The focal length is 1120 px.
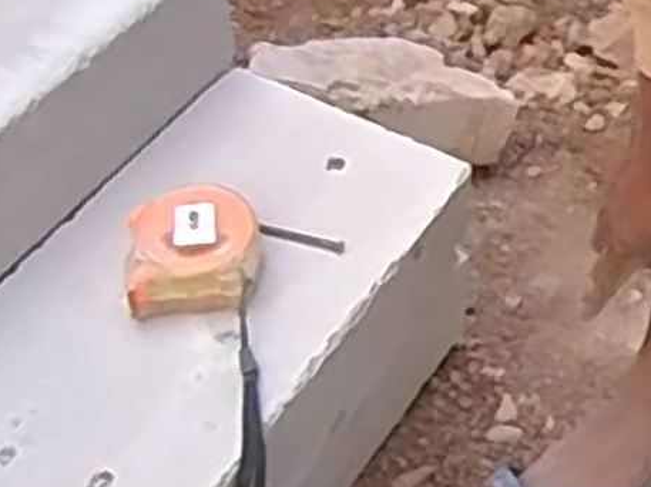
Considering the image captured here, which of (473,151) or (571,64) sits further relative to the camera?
(571,64)

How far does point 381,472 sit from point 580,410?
170mm

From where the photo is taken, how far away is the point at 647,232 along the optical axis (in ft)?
1.979

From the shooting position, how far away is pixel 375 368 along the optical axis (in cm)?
73.9

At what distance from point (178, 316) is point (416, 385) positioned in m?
0.254

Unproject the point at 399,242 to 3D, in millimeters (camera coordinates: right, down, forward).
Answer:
(47, -1, 702)

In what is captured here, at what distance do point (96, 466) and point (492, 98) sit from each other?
577 millimetres

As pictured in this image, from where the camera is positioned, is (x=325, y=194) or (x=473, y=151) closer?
(x=325, y=194)

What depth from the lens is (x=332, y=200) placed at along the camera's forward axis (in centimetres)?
72.9

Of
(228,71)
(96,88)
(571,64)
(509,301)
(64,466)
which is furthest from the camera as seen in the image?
(571,64)

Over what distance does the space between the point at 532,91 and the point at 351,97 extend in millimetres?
298

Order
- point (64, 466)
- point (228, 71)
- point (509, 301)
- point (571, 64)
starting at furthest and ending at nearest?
point (571, 64)
point (509, 301)
point (228, 71)
point (64, 466)

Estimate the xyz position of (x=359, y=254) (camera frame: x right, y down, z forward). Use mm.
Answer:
(21, 7, 697)

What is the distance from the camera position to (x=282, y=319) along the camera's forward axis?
66.4cm

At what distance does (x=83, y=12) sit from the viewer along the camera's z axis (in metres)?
0.704

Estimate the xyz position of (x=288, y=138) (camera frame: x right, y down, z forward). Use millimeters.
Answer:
(-25, -72, 764)

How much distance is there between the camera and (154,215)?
0.667m

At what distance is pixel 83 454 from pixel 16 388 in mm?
65

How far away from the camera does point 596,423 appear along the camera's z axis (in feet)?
2.470

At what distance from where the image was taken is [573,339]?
92.2 centimetres

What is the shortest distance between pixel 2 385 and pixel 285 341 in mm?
166

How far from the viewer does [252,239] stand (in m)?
0.673

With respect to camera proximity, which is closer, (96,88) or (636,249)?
(636,249)
